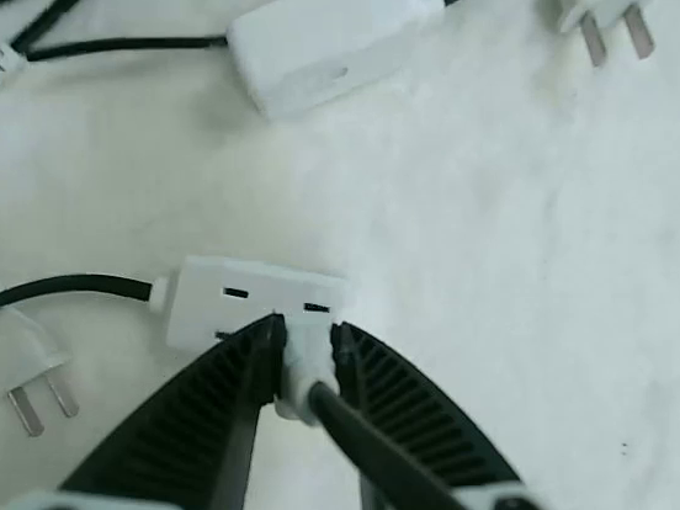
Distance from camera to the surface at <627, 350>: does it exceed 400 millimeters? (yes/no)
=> No.
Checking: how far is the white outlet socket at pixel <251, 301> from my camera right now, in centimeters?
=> Around 16.2 centimeters.
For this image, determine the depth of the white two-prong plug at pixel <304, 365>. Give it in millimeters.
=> Somewhere near 122 millimeters.
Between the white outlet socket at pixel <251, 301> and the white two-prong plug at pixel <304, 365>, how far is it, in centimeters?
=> They're about 4.6 centimeters apart.
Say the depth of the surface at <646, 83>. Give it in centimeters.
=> Looks like 16.5 centimeters.
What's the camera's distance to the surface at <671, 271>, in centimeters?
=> Looks like 16.1 centimeters.
